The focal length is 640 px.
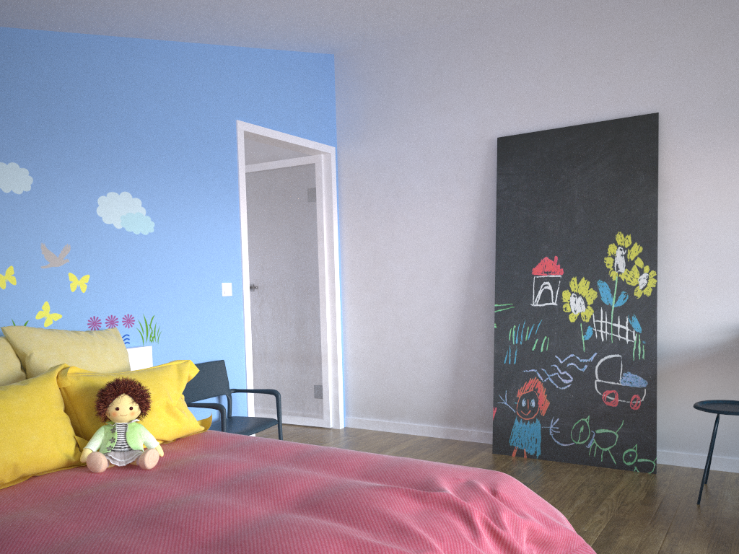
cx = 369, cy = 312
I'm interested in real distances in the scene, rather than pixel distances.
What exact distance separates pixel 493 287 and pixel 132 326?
225 cm

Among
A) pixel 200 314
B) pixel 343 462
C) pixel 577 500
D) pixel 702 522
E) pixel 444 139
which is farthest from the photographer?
pixel 444 139

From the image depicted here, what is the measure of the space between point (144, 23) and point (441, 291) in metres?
2.42

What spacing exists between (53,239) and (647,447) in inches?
128

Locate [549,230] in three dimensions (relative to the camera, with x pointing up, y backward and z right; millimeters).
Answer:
(499, -3903, 1100)

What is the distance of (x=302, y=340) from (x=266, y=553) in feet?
11.4

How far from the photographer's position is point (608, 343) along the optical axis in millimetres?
3690

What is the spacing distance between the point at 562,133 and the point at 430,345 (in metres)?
1.63

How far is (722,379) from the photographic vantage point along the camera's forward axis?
3.53m

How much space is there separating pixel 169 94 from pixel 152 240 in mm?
820

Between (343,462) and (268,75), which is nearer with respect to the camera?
(343,462)

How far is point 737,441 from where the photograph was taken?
138 inches

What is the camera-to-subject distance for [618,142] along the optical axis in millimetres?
3711

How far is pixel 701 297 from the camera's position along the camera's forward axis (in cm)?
356

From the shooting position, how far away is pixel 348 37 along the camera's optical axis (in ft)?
13.8

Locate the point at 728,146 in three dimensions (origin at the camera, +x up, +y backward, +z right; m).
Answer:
(0.90, -3.45, 1.94)

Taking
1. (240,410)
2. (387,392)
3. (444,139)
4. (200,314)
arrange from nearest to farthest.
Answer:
(200,314) → (240,410) → (444,139) → (387,392)

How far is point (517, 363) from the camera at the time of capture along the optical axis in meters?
3.98

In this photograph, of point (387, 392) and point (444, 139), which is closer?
point (444, 139)

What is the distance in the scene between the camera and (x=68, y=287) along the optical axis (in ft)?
9.87

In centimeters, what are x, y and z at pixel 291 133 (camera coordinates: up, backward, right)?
(122, -438, -54)

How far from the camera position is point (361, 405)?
4.84 metres
